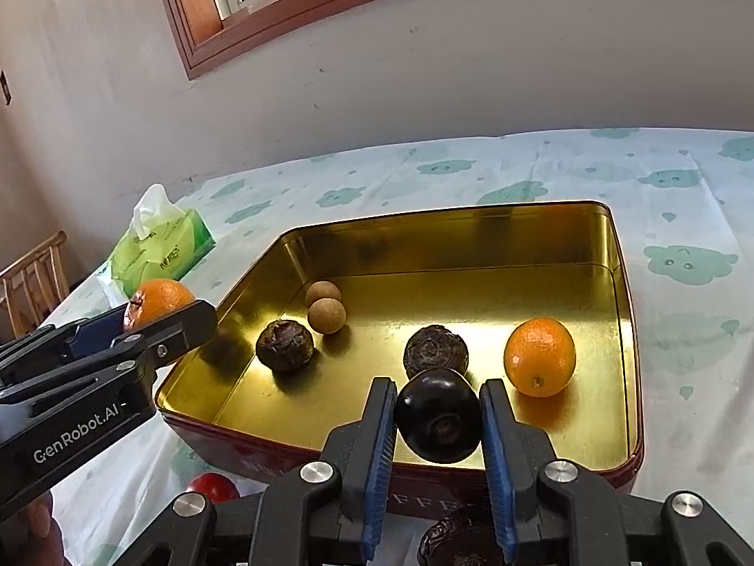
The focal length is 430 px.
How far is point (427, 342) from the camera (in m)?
0.219
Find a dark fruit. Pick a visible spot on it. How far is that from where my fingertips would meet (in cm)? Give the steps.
Where the fingertips would meet: pixel (440, 400), depth ≈ 12.9 cm
Dark fruit: pixel (435, 414), depth ≈ 10.9 cm
Forward = object depth - fingertip depth = 10.9 - 12.9 = -2.0 cm
Right of the fingertips ≈ -0.1 cm
Down from the fingertips ≈ -0.2 cm
Distance = sqrt(forward^2 + right^2 + down^2) = sqrt((-2.0)^2 + (-0.1)^2 + (-0.2)^2) = 2.0 cm
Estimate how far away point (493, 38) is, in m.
0.537
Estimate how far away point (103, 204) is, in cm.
132.8
